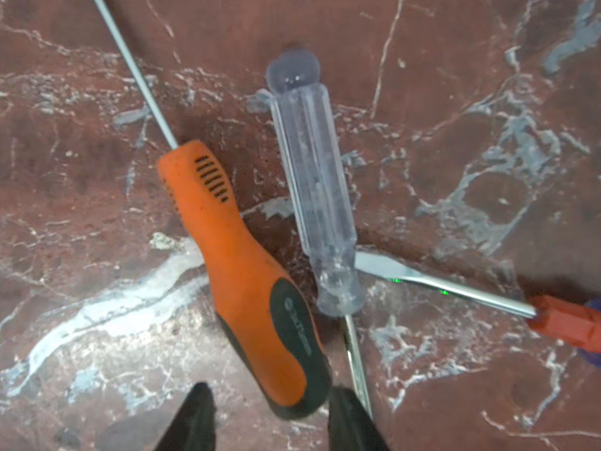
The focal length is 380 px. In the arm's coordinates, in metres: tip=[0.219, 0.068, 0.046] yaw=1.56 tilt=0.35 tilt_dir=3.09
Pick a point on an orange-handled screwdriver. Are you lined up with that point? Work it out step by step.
Orange-handled screwdriver: pixel (261, 306)
Where the gripper would land: (270, 380)
Offset right in the image: about -0.003 m
Offset up in the image: about 0.020 m
Image right, in the arm's axes = (cos(yaw), sin(yaw)) = (cos(1.56), sin(1.56)) = (0.011, 1.000)
Image up, in the arm's axes = (-sin(yaw), cos(yaw)) = (-1.000, 0.011)
Move = offset right * image right + offset up * image up = -0.003 * (0.011, 1.000) + 0.020 * (-1.000, 0.011) = (-0.020, -0.003) m
Goal = tip + move = (0.219, 0.068) + (-0.020, -0.003) = (0.199, 0.065) m
Distance to move = sqrt((-0.020)^2 + (-0.003)^2) = 0.02022 m
Lined up (within 0.02 m)? 0.02022 >= 0.02, so no
